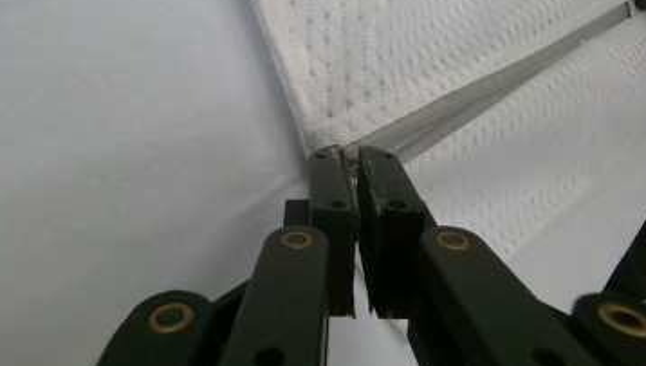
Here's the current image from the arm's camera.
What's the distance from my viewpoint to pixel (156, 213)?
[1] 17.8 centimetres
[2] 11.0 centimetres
2
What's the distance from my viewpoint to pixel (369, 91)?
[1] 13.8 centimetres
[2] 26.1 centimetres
1
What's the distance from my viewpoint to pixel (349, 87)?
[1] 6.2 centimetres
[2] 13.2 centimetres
2
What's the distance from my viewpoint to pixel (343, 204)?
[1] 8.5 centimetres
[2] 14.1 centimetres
1
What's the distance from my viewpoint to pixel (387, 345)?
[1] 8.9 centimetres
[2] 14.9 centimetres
2
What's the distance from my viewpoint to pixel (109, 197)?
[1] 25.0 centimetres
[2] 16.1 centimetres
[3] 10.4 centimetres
3
